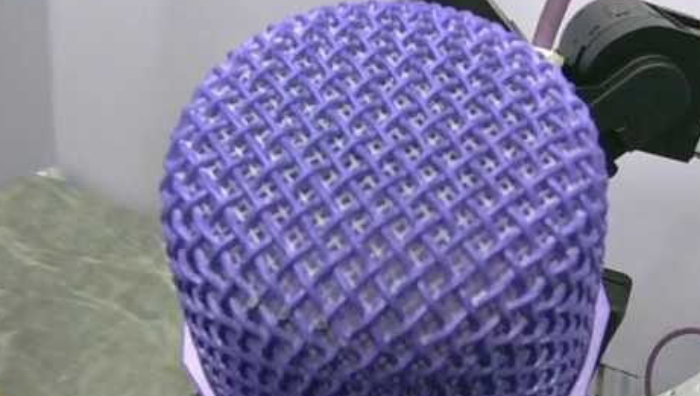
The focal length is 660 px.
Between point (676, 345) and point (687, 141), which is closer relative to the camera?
point (687, 141)

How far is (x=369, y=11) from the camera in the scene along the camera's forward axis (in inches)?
2.66

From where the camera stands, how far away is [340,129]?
62 mm

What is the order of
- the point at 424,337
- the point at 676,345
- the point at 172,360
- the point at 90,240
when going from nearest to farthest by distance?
the point at 424,337, the point at 172,360, the point at 676,345, the point at 90,240

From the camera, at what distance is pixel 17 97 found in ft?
2.768

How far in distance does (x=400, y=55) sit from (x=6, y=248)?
790 mm

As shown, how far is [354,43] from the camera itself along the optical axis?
0.066 metres

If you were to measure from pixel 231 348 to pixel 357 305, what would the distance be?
0.013 meters

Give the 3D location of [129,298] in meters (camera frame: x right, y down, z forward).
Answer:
(-0.229, 0.107, 0.720)

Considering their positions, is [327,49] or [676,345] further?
[676,345]

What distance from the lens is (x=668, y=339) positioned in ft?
2.307

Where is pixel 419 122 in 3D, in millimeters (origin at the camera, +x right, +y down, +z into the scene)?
(7, -7, 62)

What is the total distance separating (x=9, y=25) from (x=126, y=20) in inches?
4.86

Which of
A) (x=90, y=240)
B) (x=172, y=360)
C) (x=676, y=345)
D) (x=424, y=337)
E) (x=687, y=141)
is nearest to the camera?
(x=424, y=337)

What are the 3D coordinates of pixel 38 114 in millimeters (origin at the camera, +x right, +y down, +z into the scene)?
(-383, -101, 885)

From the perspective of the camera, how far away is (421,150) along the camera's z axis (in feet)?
0.200

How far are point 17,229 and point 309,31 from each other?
0.813 m

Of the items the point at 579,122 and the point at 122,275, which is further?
the point at 122,275

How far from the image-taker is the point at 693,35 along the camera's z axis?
10.87 inches

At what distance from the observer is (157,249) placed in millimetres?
805

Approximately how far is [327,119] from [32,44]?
0.876 meters

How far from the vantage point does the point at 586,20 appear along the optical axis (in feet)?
1.040

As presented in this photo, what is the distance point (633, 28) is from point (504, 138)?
251 millimetres
